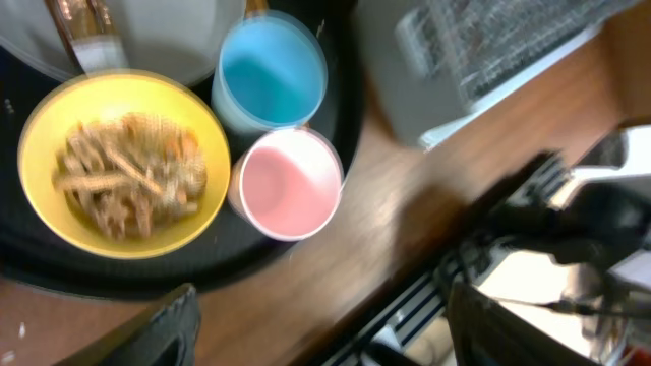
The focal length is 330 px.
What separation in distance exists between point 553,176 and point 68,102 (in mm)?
607

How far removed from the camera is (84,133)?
0.759ft

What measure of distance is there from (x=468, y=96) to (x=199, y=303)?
302 millimetres

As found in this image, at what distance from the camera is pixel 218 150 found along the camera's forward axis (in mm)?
249

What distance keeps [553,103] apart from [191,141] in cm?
59.7

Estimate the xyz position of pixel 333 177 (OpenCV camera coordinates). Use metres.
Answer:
(0.005, -0.005, 0.259)

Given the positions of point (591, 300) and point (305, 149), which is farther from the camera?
point (591, 300)

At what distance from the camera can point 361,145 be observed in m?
0.367

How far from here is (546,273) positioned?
1.747 feet

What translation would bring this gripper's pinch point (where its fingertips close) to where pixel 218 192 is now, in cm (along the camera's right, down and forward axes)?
(-7.9, -2.7, 15.1)

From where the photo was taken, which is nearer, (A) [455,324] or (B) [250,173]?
(A) [455,324]

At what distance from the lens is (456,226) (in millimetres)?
439

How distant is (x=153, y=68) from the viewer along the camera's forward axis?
0.867 feet

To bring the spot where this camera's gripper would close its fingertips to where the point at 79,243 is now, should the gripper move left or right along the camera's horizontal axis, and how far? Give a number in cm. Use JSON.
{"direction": "left", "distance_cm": 14.9}

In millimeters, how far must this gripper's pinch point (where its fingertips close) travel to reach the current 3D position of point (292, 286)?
239

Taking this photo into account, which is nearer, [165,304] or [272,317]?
[165,304]

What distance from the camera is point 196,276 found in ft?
0.899

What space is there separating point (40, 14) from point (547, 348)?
33.3cm

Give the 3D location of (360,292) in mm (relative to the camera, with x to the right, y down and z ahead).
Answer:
(38, 119, 362)

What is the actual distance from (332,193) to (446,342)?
269 millimetres

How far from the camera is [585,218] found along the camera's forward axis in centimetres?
33.8

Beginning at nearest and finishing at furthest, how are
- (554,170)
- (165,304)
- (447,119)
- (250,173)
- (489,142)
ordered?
1. (165,304)
2. (250,173)
3. (447,119)
4. (489,142)
5. (554,170)

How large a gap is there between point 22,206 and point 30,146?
0.060m

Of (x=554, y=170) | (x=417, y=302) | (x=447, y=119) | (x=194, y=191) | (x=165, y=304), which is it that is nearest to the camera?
(x=165, y=304)

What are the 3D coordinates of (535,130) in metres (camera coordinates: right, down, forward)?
(0.343, -0.088, 0.537)

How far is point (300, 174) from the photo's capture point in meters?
0.284

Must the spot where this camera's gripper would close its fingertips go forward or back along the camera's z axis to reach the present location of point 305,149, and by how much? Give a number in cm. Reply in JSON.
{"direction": "forward", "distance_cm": 16.8}
